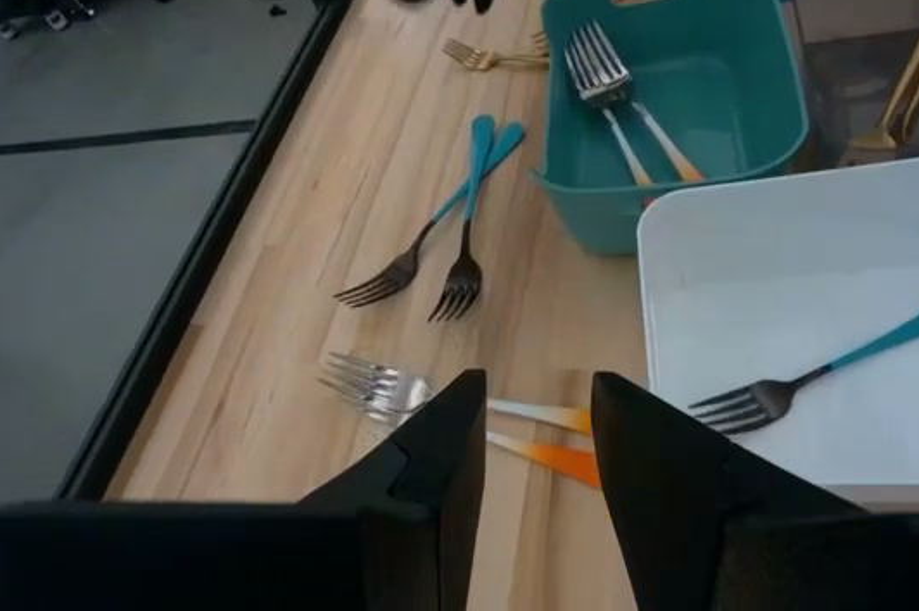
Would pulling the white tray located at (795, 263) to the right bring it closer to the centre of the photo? no
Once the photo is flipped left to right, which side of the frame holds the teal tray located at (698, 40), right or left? left
